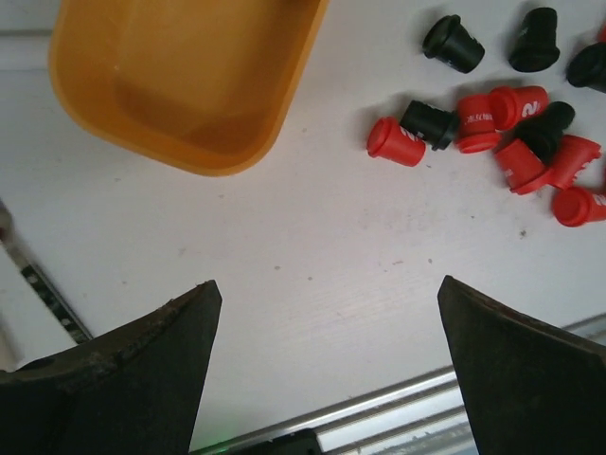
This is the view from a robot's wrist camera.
> What's the camera depth reading for the basket at pixel [190, 85]?
0.312 metres.
> How far away from the viewer does the surface at [552, 190] sit?
0.344 metres.
> what's the real distance the surface at [321, 322] to the basket at pixel [190, 85]
0.242 metres.
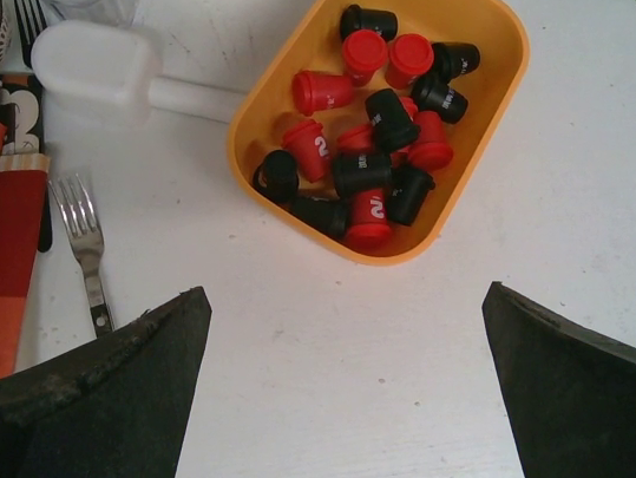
> What's the camera depth reading for the surface at [385, 241]?
0.351 metres.
> How far away from the viewer does the fork at pixel [84, 239] sit?
0.349 metres.
> what's the real distance the fork at pixel [84, 239] to the coffee capsules at pixel [391, 119]
0.248 metres.
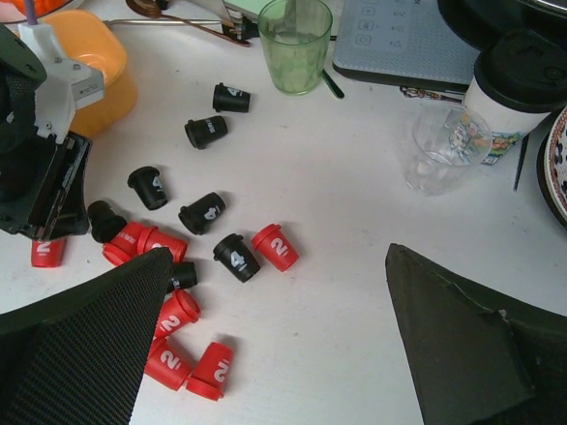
> What's the camera depth reading for the lidded cup at pixel [522, 78]?
0.325 metres.
> How far away from the viewer does the capsules at pixel [227, 248] sit?
0.365 metres.
> what's the real distance the capsules at pixel [227, 248] to the lidded cup at pixel [522, 78]
0.301 metres.
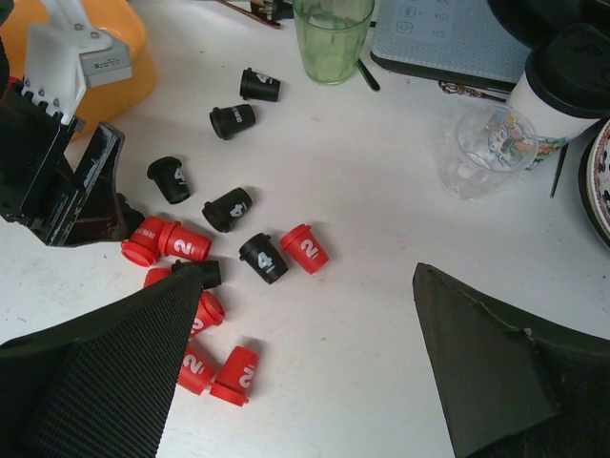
> What's the camera depth reading for the green cup at pixel [333, 39]?
0.370 metres.
> How far away from the viewer does the surface at [106, 203] sit?
0.306 metres.
> what's the real distance the surface at [596, 280] to the green cup at pixel [333, 39]
0.350 metres.
